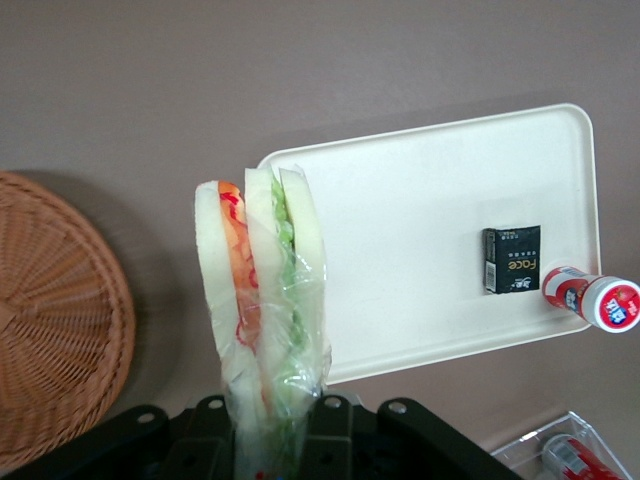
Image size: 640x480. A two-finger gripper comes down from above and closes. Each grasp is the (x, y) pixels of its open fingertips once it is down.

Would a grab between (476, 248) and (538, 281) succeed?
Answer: No

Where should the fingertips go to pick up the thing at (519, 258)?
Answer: [[504, 219], [509, 295]]

